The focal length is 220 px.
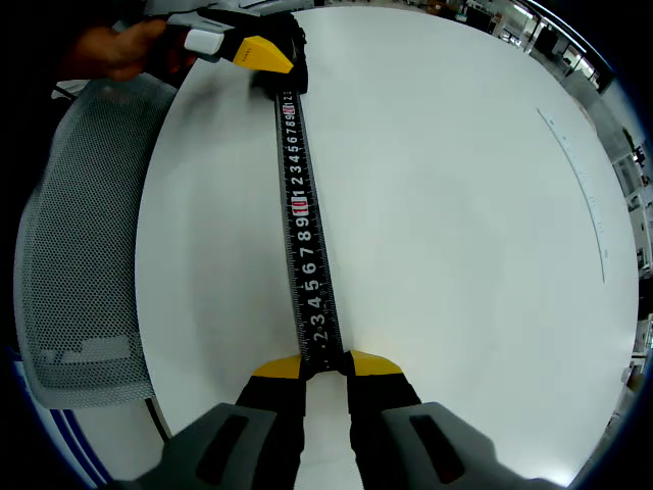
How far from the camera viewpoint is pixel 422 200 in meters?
0.142

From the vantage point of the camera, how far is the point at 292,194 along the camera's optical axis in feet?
0.433

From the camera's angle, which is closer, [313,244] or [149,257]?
[313,244]

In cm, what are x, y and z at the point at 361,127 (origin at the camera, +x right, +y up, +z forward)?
(2.7, 10.5, 15.8)

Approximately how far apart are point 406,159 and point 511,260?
0.392 ft

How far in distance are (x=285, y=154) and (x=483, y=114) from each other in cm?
22.2

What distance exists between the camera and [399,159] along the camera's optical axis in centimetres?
15.0

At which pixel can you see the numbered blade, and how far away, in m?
[307, 235], 0.127 m

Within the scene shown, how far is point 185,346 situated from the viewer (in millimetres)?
131

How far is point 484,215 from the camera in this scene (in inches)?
5.40

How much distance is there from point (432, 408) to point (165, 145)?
0.315 metres

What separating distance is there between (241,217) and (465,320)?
0.177 m

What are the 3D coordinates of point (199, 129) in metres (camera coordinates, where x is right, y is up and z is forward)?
(-0.141, 0.133, 0.175)

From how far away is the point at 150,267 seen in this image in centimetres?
14.6

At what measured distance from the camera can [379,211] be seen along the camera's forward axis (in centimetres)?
14.3

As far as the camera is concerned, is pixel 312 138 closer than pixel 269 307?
No

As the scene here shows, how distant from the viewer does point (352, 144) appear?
0.155 m

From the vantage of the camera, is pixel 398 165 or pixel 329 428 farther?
pixel 398 165
